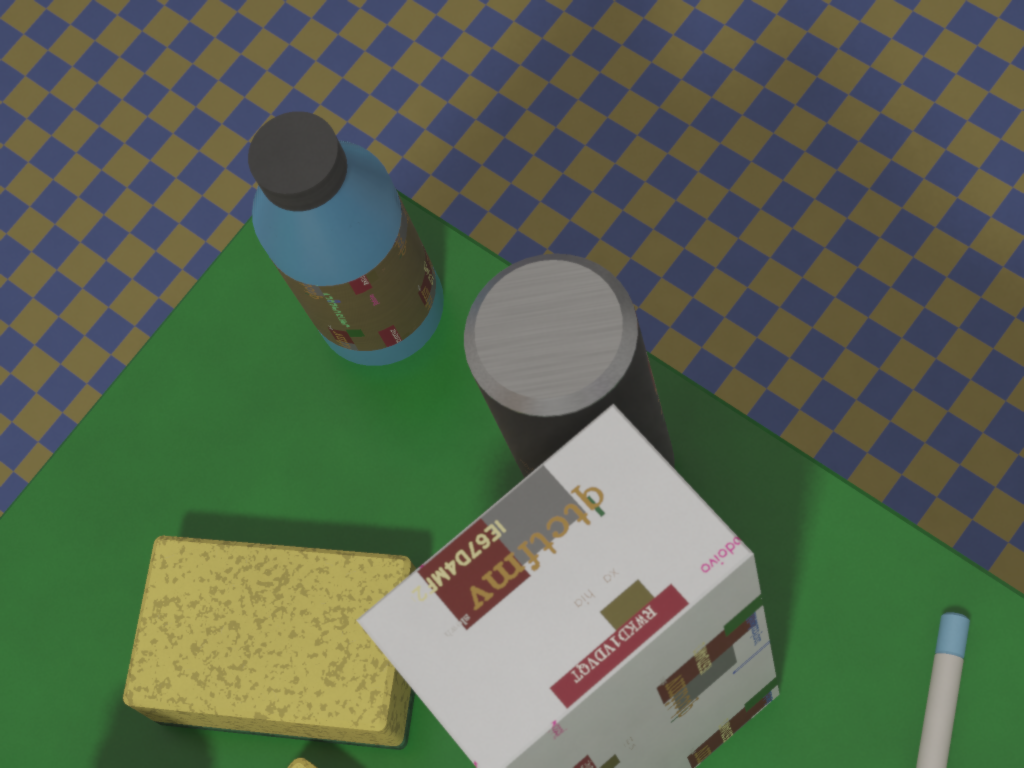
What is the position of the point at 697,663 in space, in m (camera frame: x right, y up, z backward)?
(0.053, -0.080, -0.563)

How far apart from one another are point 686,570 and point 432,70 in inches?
54.82

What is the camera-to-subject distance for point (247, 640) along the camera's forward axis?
675 millimetres

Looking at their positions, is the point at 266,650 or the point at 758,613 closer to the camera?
the point at 758,613

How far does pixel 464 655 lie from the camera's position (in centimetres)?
51.8

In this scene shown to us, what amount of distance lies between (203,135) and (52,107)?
16.1cm

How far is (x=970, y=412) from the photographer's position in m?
1.65

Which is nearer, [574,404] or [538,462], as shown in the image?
[574,404]

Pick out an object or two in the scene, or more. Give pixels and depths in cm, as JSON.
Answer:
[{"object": "bottle", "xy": [343, 240], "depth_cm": 65.8}, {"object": "can", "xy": [560, 356], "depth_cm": 58.7}]

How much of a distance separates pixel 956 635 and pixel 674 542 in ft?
0.60

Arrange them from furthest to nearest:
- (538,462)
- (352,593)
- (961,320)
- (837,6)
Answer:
(837,6), (961,320), (352,593), (538,462)

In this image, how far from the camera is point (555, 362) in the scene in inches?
23.11

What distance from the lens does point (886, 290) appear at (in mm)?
1705

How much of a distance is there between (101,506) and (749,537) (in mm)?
243

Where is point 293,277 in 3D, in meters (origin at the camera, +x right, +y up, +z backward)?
(-0.075, 0.037, -0.677)

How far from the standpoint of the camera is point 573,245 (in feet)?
5.81

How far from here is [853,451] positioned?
65.28 inches

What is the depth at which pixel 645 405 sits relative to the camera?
0.62 m
